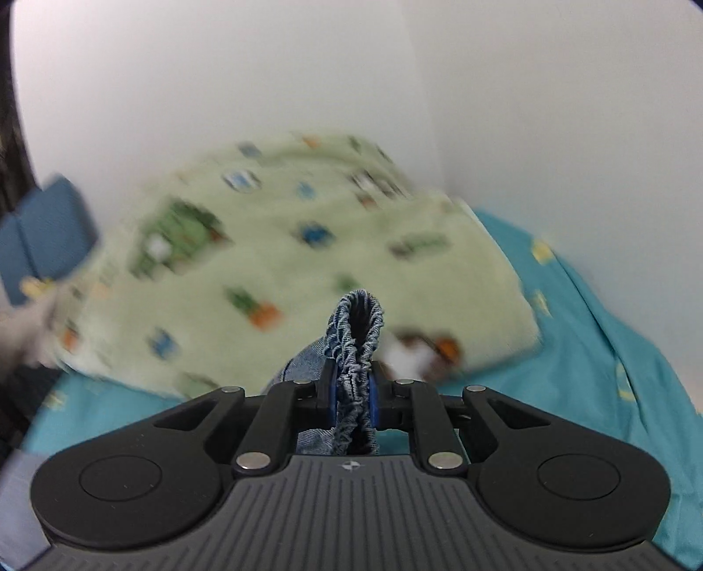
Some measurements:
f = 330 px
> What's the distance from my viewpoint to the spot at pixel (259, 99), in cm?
around 85cm
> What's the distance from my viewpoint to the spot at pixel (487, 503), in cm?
around 5cm
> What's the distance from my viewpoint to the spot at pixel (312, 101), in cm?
around 87cm
